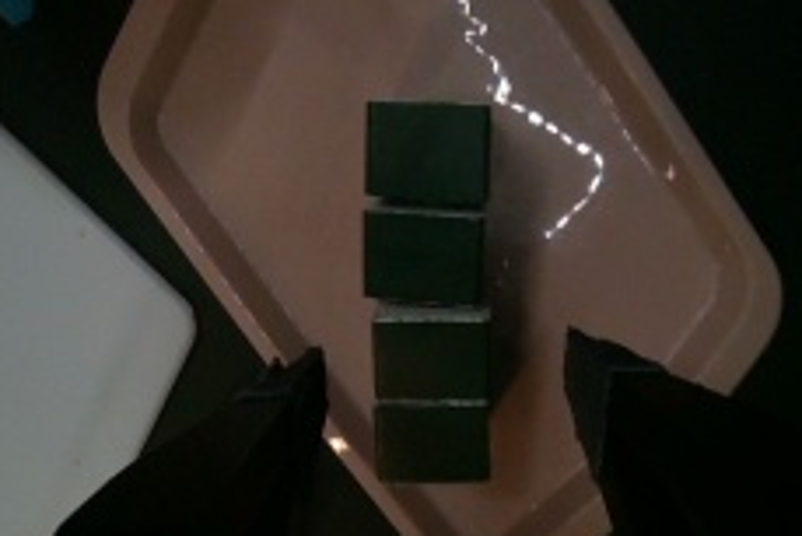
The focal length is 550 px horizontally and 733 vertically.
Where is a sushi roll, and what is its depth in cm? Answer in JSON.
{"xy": [425, 292], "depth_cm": 16.3}
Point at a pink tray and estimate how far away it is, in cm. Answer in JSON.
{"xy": [285, 68], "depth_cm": 19.3}
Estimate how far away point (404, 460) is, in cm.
16.7
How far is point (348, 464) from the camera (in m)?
0.210
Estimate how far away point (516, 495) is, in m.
0.211
